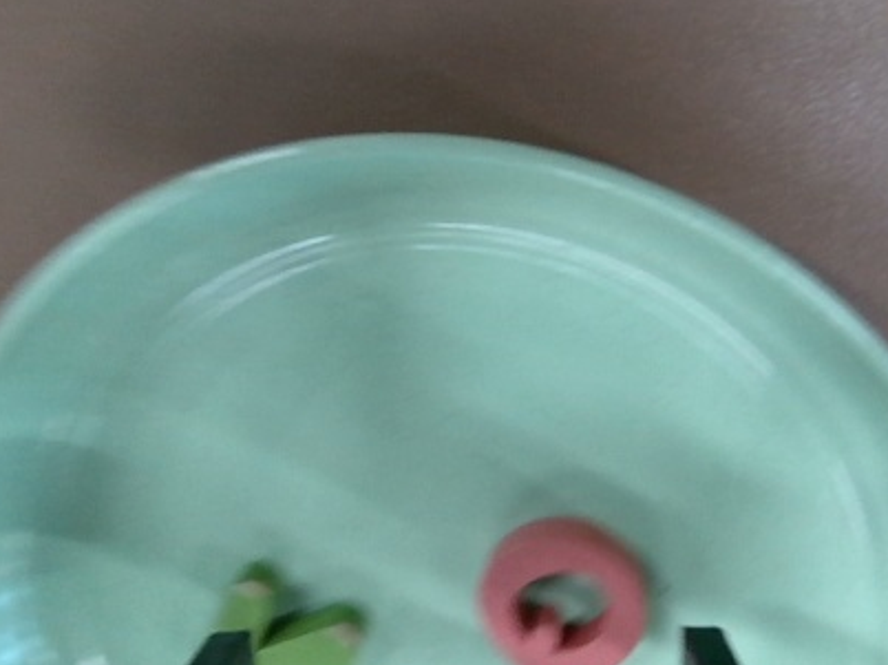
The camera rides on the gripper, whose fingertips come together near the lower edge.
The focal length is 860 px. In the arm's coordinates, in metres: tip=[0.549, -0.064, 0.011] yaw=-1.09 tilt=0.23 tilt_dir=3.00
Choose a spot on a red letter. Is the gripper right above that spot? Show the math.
Red letter: pixel (564, 602)
Going straight down, the gripper lands at: (478, 618)
Offset right in the image: about 0.018 m
Offset up in the image: about 0.006 m
Image right, in the arm's axes = (cos(yaw), sin(yaw)) = (cos(-1.09), sin(-1.09)) = (0.462, -0.887)
Image up, in the arm's axes = (-sin(yaw), cos(yaw)) = (0.887, 0.462)
Move = offset right * image right + offset up * image up = 0.018 * (0.462, -0.887) + 0.006 * (0.887, 0.462) = (0.014, -0.013) m
New position = tip + move = (0.549, -0.064) + (0.014, -0.013) = (0.563, -0.077) m
Distance to move = sqrt(0.014^2 + (-0.013)^2) = 0.019 m
Lined up (within 0.02 m)? 0.019 < 0.02, so yes
